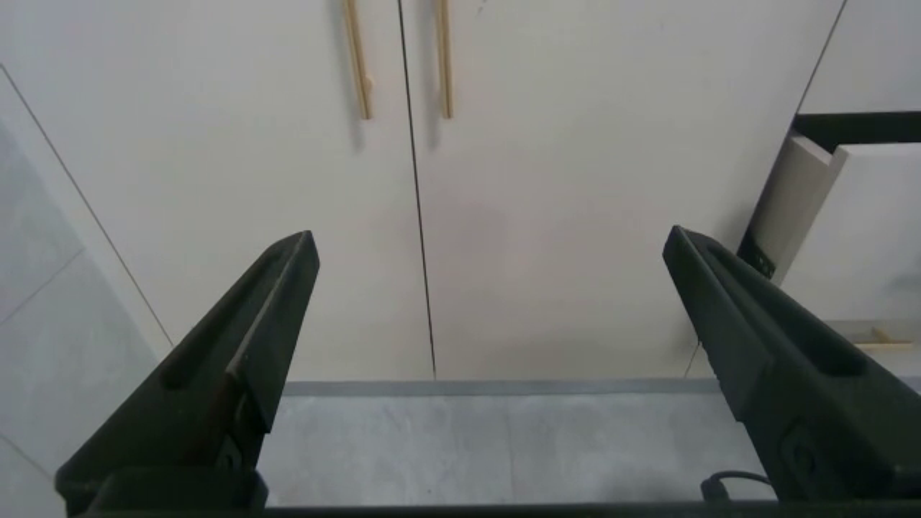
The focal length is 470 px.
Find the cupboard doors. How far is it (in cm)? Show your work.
Pixel: (577, 187)
Opposite edges: (420, 189), (760, 189)
Apparent span = 760 - 420 = 340 px
Actual span: about 40.1 cm
Depth = focal length * actual span / apparent span = 470 * 40.1 / 340 = 55.4 cm
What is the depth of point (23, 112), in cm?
48.1
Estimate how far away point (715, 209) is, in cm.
56.5
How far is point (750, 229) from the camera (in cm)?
61.1
